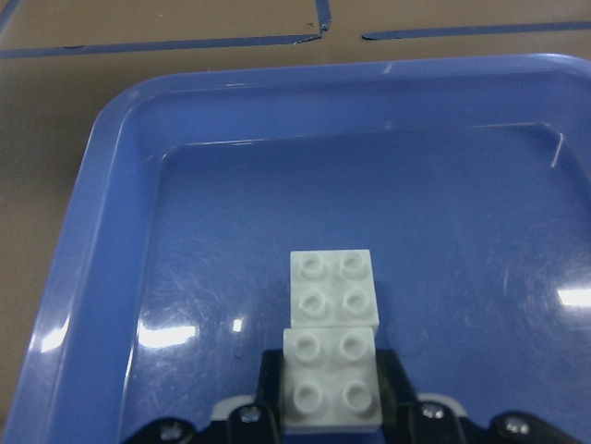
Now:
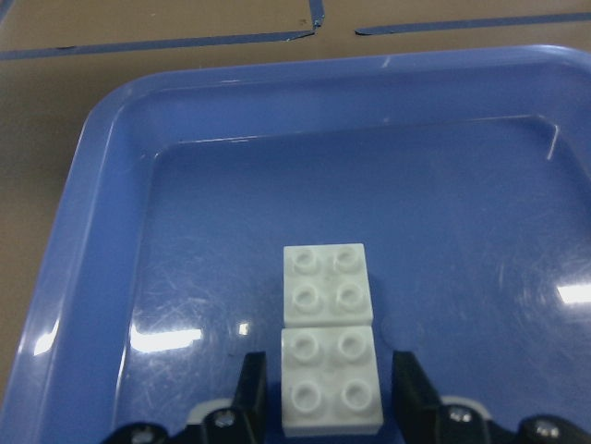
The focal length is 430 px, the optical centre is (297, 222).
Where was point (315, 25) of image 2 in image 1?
[322, 29]
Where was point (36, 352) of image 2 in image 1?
[46, 352]
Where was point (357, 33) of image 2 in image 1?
[364, 38]
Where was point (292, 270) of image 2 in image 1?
[299, 275]
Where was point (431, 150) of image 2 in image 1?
[437, 156]
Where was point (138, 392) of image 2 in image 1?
[145, 393]
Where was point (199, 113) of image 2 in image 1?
[207, 115]
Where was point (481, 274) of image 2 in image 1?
[485, 280]
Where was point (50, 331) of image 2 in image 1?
[60, 331]
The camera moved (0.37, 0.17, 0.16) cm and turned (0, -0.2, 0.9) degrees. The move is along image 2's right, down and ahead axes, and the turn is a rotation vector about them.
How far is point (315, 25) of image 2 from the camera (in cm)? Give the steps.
In image 1: (322, 29)
Lens distortion: small
Corrected for the turn = (322, 29) rotated by (0, 0.2, -0.9) degrees = (320, 29)
Disparity in x = 320 - 315 = 5 px, too small to triangulate
Estimated depth ≈ 30.1 cm
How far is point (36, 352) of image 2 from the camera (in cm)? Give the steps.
In image 1: (46, 352)
Lens distortion: small
Corrected for the turn = (46, 352) rotated by (0, 0.2, -0.9) degrees = (50, 356)
Disparity in x = 50 - 36 = 14 px
Pixels from centre = 50 - 297 = -247 px
Depth = (focal length × move right - pixels from centre × move ahead) / disparity = (430 × 0.37 - (-247) × 0.16) / 14 = (159.1 - (-39.52)) / 14 = 198.62 / 14 = 14.2 cm
